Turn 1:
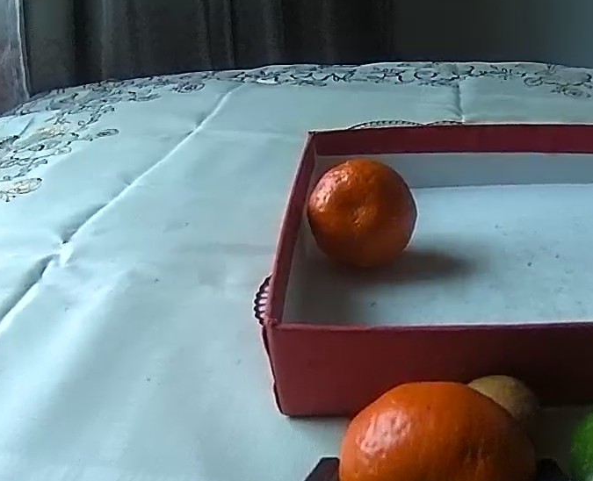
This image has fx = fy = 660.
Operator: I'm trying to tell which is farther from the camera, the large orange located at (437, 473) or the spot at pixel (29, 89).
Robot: Looking at the large orange located at (437, 473) and the spot at pixel (29, 89), the one further back is the spot at pixel (29, 89).
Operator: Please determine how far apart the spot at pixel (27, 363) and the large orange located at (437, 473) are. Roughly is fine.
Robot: Measured in 3D, the distance from the spot at pixel (27, 363) to the large orange located at (437, 473) is 180 mm.
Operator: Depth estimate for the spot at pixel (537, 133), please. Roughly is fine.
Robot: The camera depth at the spot at pixel (537, 133) is 338 mm.
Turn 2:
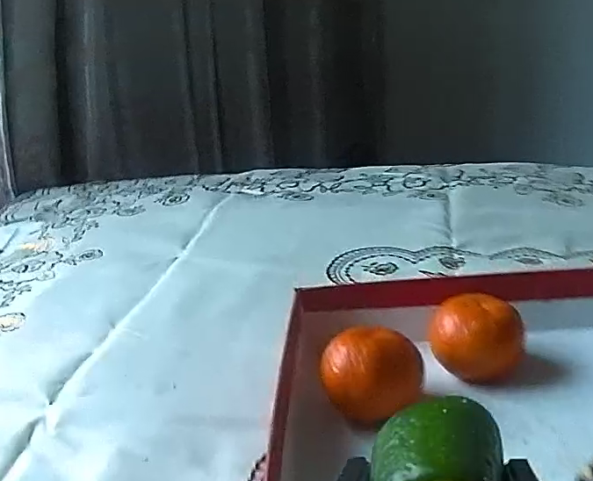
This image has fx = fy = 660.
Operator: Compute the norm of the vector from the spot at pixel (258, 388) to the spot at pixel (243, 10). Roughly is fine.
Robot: A straight line from the spot at pixel (258, 388) to the spot at pixel (243, 10) would be 813 mm long.
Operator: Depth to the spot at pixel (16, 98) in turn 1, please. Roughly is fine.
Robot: The camera's distance to the spot at pixel (16, 98) in turn 1 comes out to 758 mm.
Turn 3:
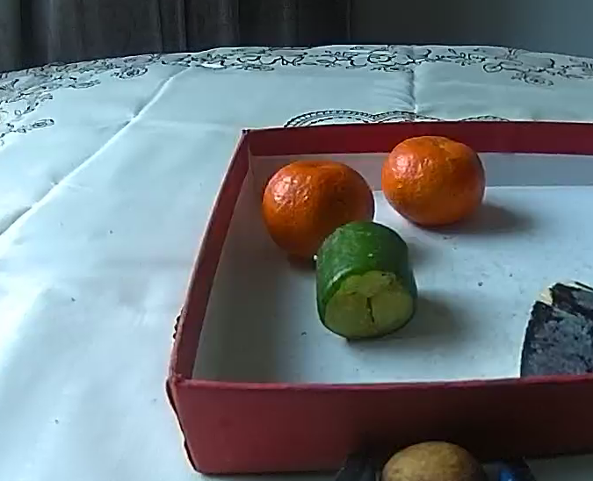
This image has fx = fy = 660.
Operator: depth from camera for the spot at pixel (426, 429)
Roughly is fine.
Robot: The distance between the lens and the spot at pixel (426, 429) is 157 mm.
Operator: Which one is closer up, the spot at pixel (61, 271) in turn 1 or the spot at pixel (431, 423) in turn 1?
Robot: Depth-wise, of the spot at pixel (61, 271) in turn 1 and the spot at pixel (431, 423) in turn 1, the nearer is the spot at pixel (431, 423) in turn 1.
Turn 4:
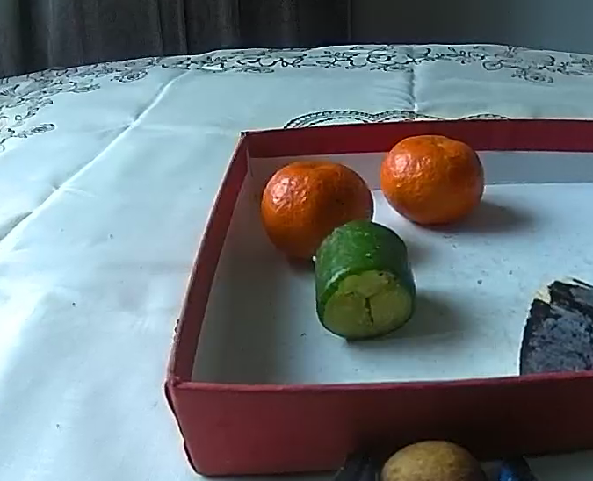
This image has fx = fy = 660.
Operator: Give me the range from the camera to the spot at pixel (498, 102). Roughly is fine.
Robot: The camera depth at the spot at pixel (498, 102) is 456 mm.
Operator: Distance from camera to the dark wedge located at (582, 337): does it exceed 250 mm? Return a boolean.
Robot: false
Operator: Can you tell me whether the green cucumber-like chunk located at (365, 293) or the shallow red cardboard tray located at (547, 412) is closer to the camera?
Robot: Looking at the green cucumber-like chunk located at (365, 293) and the shallow red cardboard tray located at (547, 412), what sits nearer the lens is the shallow red cardboard tray.
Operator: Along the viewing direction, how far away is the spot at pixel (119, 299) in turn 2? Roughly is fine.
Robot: The spot at pixel (119, 299) in turn 2 is at a depth of 430 mm.
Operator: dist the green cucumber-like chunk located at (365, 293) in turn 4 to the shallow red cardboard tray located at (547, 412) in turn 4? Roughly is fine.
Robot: The shallow red cardboard tray located at (547, 412) in turn 4 lies at a distance from the green cucumber-like chunk located at (365, 293) in turn 4 of about 73 mm.
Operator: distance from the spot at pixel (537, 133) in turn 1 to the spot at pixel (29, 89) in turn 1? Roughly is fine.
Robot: The spot at pixel (537, 133) in turn 1 and the spot at pixel (29, 89) in turn 1 are 639 mm apart.
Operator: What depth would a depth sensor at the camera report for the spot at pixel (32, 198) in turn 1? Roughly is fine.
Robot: From the lens, the spot at pixel (32, 198) in turn 1 is about 407 mm away.
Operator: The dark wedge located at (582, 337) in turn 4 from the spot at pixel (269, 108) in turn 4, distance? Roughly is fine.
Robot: The dark wedge located at (582, 337) in turn 4 and the spot at pixel (269, 108) in turn 4 sit about 338 mm from each other.
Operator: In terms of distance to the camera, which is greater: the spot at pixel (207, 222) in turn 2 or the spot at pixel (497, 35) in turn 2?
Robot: Between the spot at pixel (207, 222) in turn 2 and the spot at pixel (497, 35) in turn 2, the more distant from the lens is the spot at pixel (497, 35) in turn 2.
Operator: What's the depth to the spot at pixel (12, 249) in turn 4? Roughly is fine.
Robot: By my estimate, the spot at pixel (12, 249) in turn 4 is 307 mm from the camera.
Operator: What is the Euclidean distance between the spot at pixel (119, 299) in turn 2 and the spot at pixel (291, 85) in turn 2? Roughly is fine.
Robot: The distance of the spot at pixel (119, 299) in turn 2 from the spot at pixel (291, 85) in turn 2 is about 898 mm.
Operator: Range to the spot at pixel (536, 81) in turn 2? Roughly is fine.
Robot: Relative to the camera, the spot at pixel (536, 81) in turn 2 sits at a depth of 1181 mm.
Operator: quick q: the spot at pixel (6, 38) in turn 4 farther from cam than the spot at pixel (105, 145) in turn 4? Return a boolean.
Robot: true
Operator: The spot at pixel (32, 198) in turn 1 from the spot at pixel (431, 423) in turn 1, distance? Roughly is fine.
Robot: distance from the spot at pixel (32, 198) in turn 1 to the spot at pixel (431, 423) in turn 1 is roughly 353 mm
